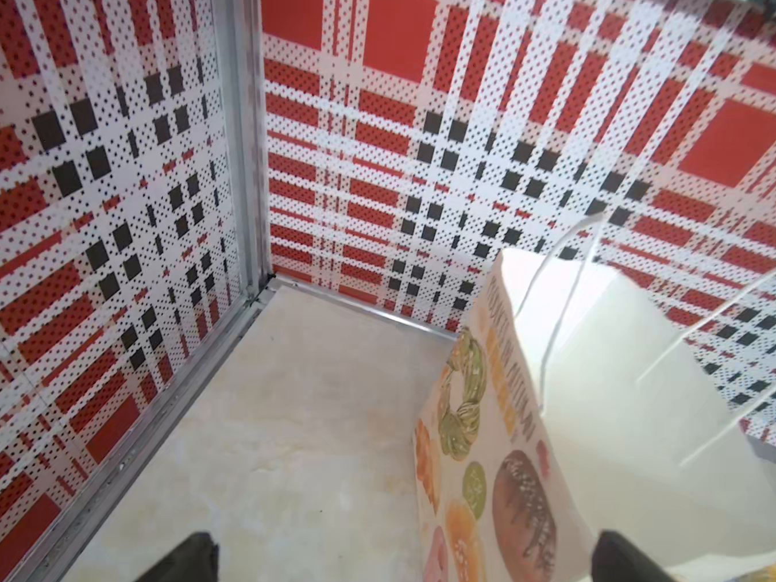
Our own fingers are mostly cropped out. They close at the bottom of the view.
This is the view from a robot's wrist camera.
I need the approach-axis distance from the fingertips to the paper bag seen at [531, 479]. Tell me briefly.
Close to 95 millimeters.
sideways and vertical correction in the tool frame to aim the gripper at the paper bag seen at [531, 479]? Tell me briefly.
It's 72 millimeters to the right and 74 millimeters down.
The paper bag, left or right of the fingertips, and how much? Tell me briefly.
Looks like 72 millimeters to the right.
